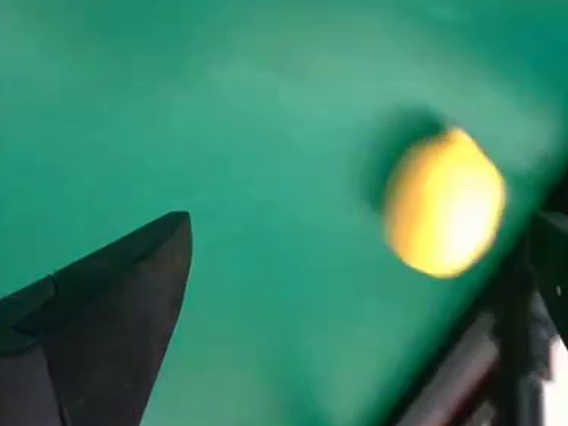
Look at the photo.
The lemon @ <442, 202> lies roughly 116 millimeters from the fingertips.
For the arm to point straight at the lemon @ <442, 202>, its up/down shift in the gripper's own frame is 41 millimeters down.
